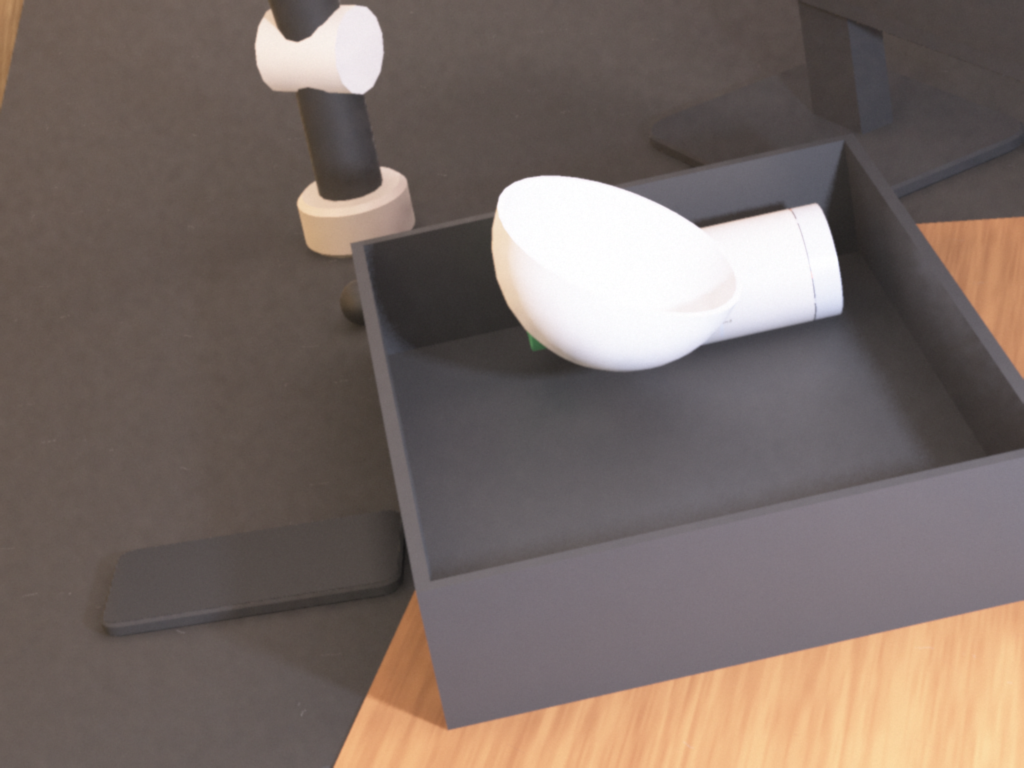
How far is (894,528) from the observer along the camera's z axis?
1.187 meters

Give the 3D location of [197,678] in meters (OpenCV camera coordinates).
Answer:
(-0.153, 0.144, 1.284)

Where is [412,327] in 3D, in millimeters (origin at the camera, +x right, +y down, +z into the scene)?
(-58, -33, 1547)

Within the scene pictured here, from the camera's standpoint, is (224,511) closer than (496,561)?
No

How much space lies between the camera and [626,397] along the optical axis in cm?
145.2

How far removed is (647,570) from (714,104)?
26.56 inches

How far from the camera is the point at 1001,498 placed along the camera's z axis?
118.7 cm

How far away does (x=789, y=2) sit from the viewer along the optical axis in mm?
1970

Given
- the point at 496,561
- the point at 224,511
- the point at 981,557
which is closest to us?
the point at 981,557

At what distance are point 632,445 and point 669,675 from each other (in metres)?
0.221

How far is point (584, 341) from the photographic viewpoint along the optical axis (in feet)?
4.426

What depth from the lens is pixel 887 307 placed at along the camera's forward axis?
1.491m

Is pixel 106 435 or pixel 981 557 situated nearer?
pixel 981 557

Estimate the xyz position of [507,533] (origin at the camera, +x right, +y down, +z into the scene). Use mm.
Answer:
(-2, 76, 1345)

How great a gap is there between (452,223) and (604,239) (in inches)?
4.46

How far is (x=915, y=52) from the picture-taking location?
1837 mm

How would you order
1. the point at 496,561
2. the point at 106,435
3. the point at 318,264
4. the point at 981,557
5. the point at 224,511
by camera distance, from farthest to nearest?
the point at 318,264
the point at 106,435
the point at 224,511
the point at 496,561
the point at 981,557

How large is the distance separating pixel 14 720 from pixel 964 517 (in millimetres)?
467

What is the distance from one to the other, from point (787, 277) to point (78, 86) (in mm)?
827

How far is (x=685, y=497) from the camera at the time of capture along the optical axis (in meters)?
1.345

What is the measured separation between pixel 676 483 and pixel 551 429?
102 millimetres

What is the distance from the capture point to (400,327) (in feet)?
5.072
